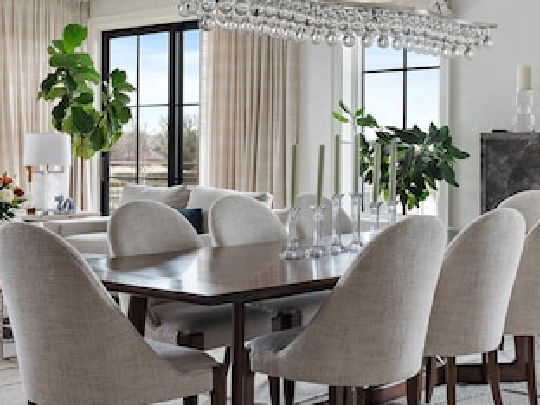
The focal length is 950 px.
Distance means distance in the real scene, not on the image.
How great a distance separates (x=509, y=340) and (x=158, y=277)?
310 centimetres

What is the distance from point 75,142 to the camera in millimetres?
8933

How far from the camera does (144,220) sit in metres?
4.11

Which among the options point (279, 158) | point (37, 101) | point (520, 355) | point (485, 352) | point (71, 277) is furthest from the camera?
point (37, 101)

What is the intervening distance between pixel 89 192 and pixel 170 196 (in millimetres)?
2553

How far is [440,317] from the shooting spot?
3463mm

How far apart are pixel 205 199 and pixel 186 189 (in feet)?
1.10

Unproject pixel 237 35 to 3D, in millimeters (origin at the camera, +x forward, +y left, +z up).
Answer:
(8287, 276, 1451)

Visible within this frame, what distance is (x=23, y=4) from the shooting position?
9.36m

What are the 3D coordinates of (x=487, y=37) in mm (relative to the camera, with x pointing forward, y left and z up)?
(5030, -1163, 886)

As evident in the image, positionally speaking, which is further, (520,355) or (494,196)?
(494,196)

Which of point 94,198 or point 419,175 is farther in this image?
point 94,198

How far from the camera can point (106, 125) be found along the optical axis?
29.3 feet

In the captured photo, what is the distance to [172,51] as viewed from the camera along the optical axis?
918 cm

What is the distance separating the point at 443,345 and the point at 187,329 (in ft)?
3.22

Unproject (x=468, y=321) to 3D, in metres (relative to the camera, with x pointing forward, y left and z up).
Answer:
(3.46, -0.72, -0.43)

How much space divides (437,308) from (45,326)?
1.41 metres

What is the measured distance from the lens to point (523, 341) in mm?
4119

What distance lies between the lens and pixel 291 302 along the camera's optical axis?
417 cm

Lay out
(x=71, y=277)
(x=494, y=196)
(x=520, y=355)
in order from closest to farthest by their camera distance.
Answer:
(x=71, y=277) → (x=520, y=355) → (x=494, y=196)

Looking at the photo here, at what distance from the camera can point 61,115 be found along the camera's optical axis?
871cm

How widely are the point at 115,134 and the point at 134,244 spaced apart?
512cm
